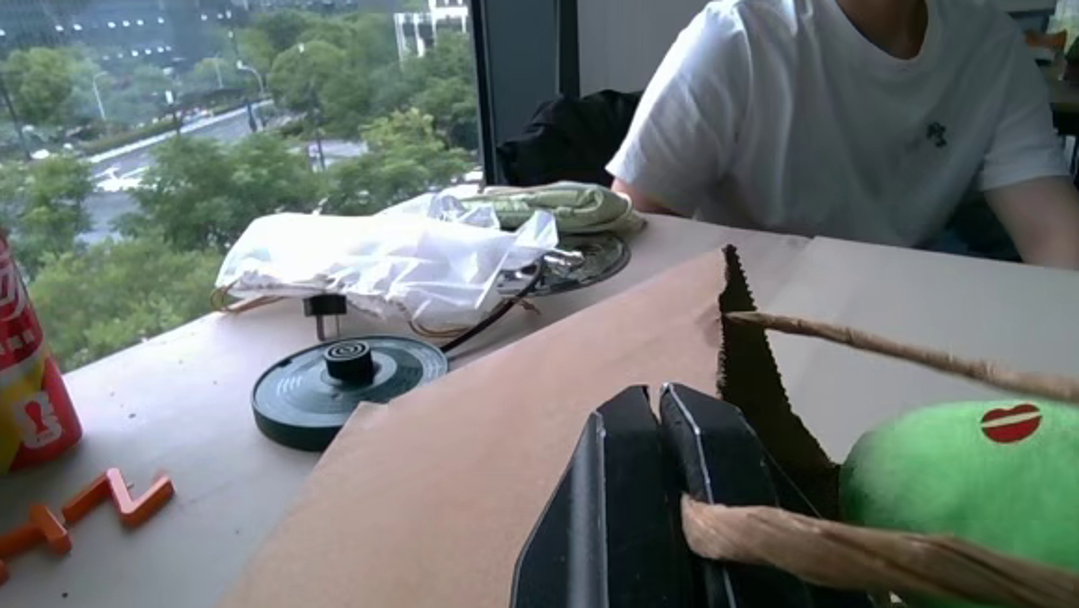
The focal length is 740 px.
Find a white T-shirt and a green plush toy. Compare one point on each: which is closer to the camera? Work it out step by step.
White T-shirt: at (779, 124), depth ≈ 80.3 cm
Green plush toy: at (1070, 487), depth ≈ 9.9 cm
Compare the depths: 9.9 < 80.3
Closer to the camera: green plush toy
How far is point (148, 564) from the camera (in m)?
0.327
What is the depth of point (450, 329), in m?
0.488
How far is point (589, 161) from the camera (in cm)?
90.0
